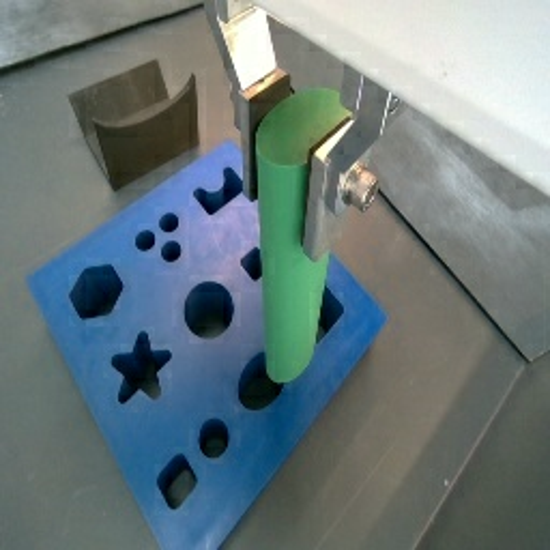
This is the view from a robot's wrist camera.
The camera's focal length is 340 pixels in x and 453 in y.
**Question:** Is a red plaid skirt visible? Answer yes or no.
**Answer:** no

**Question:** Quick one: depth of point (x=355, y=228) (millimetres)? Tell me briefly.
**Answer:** Estimated at 418mm.

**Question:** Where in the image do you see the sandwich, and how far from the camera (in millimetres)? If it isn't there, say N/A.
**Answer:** N/A

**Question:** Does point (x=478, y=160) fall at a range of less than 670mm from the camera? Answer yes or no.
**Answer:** yes

